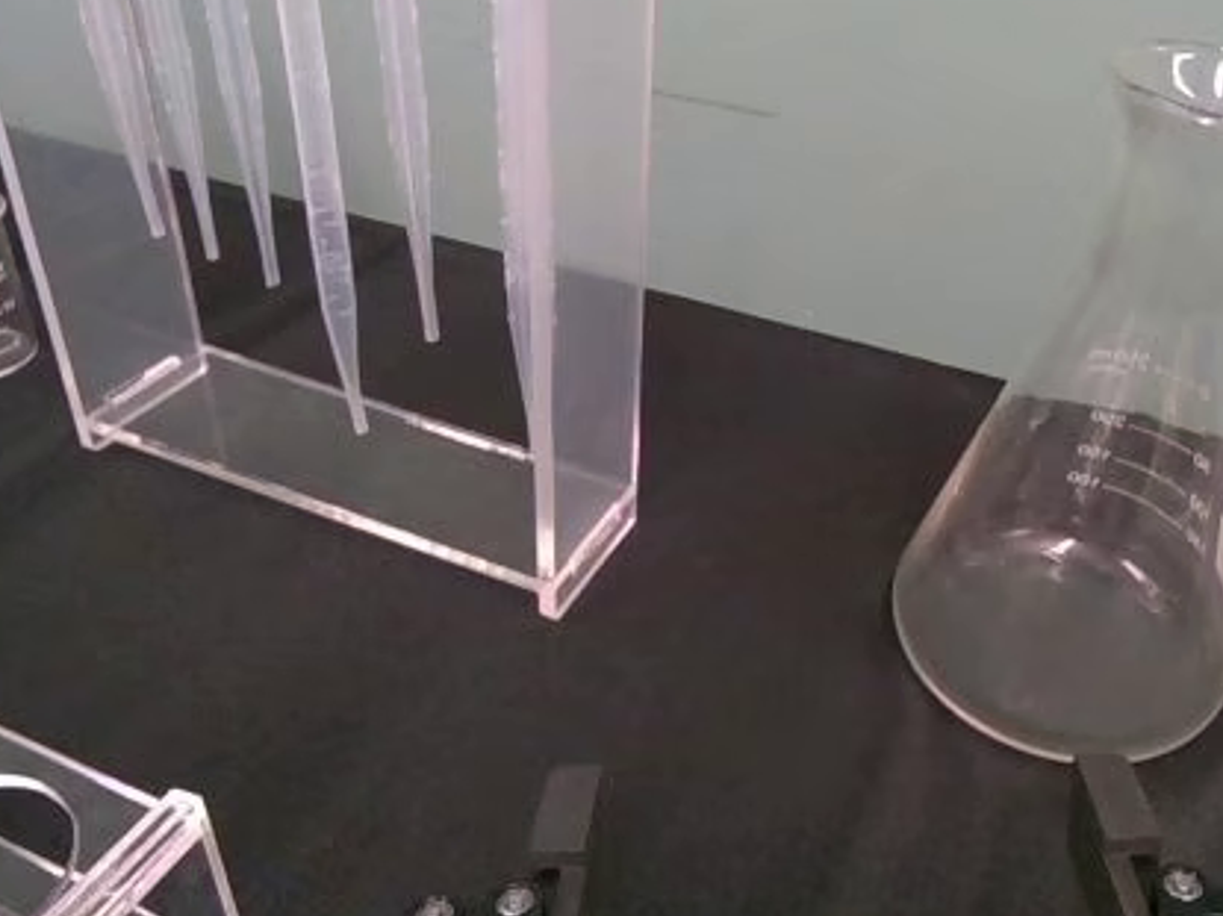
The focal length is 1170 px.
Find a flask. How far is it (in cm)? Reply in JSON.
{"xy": [1097, 525], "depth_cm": 24.5}
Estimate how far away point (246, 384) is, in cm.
34.9
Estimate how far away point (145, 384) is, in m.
0.337
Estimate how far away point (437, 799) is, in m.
0.244
